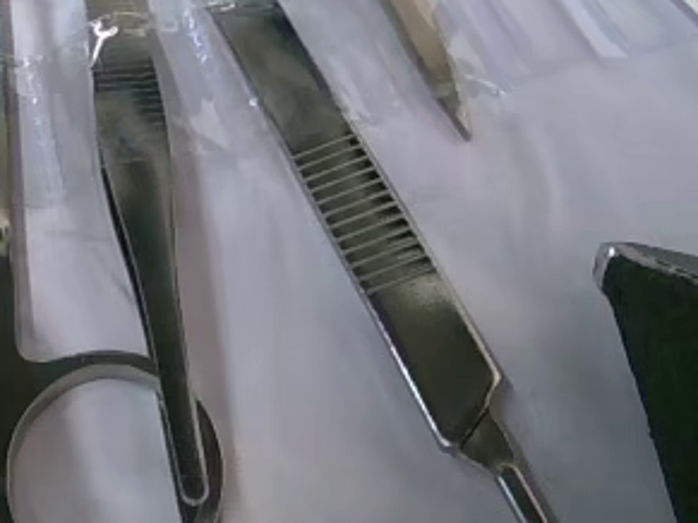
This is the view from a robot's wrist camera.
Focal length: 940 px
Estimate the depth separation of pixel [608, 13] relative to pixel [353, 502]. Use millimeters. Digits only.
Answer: 45
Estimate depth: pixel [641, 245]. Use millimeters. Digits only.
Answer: 105
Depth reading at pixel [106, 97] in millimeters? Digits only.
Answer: 119
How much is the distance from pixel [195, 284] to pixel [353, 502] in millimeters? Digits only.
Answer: 30
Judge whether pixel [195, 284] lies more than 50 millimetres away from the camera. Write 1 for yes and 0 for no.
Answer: 1
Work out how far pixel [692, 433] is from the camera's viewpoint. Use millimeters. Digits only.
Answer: 91
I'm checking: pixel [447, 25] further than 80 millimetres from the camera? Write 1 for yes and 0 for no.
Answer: 1
